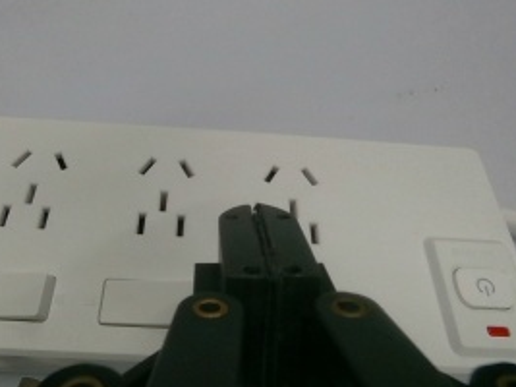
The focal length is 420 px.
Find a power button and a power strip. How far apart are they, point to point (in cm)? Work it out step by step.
Power button: pixel (486, 289), depth ≈ 13.0 cm
Power strip: pixel (37, 233), depth ≈ 13.2 cm
Difference across the image ≈ 14.1 cm
Depth difference = 13.2 - 13.0 = 0.2 cm
Straight-line distance = √(difference across the image² + depth difference²) = √(14.1² + 0.2²) = 14.1 cm
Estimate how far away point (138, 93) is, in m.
0.201
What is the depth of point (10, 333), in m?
0.115
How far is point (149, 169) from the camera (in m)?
0.147
